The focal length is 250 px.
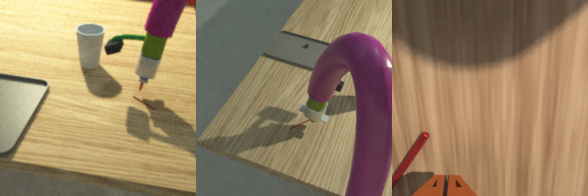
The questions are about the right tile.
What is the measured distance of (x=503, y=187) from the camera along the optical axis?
13.4 centimetres

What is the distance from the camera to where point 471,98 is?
11.6 centimetres

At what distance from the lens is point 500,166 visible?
129 mm

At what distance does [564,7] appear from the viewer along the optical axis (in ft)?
0.332

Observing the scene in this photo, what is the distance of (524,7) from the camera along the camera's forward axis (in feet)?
0.333

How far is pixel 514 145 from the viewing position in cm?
12.4

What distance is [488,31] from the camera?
10.5 centimetres

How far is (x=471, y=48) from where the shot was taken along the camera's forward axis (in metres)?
0.108
